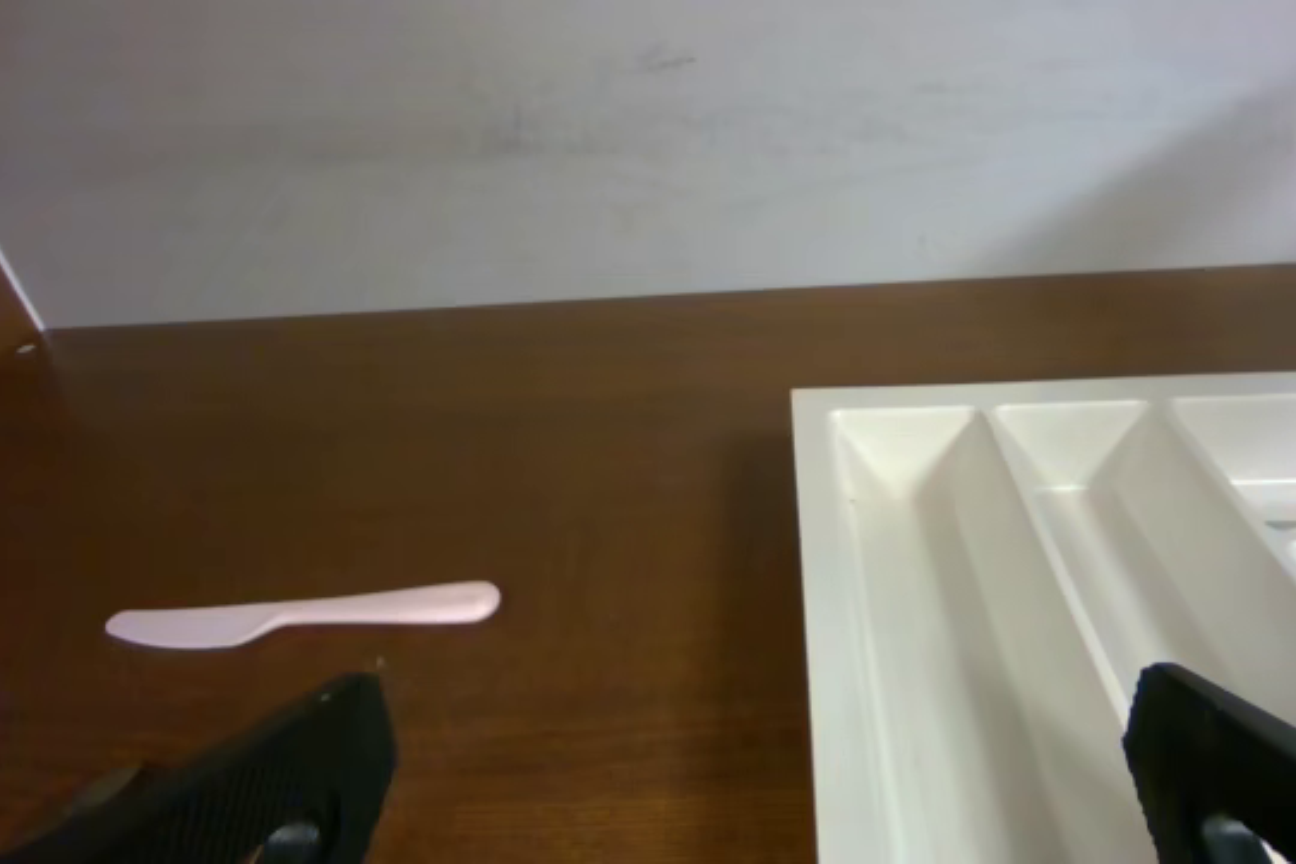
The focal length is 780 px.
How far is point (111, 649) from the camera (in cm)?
33.1
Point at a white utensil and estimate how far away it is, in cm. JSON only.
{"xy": [462, 601], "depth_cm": 34.0}
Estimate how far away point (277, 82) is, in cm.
52.8
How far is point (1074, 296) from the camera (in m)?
0.58
